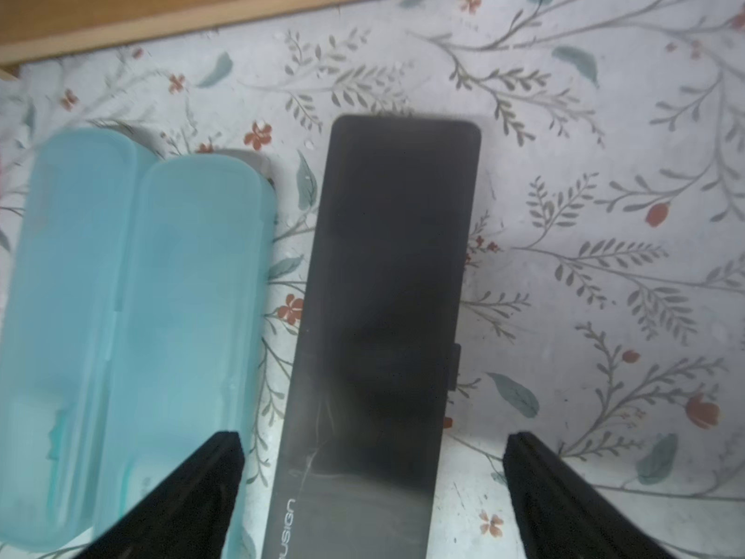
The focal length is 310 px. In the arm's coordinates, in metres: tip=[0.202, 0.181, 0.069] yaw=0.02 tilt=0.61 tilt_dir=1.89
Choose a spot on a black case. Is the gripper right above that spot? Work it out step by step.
Black case: at (374, 369)
Where the gripper would land: (393, 412)
Error right in the picture ≈ -0.008 m
Error up in the picture ≈ 0.016 m
Picture right, in the arm's axes = (cos(yaw), sin(yaw)) = (cos(0.02), sin(0.02)) = (1.000, 0.020)
Picture up, in the arm's axes = (-sin(yaw), cos(yaw)) = (-0.020, 1.000)
Move = error right × picture right + error up × picture up = -0.008 × (1.000, 0.020) + 0.016 × (-0.020, 1.000) = (-0.008, 0.016) m
New position = tip + move = (0.202, 0.181) + (-0.008, 0.016) = (0.194, 0.197) m
Distance to move = √((-0.008)² + 0.016²) = 0.018 m
Lined up (within 0.02 m)? 0.018 < 0.02, so yes
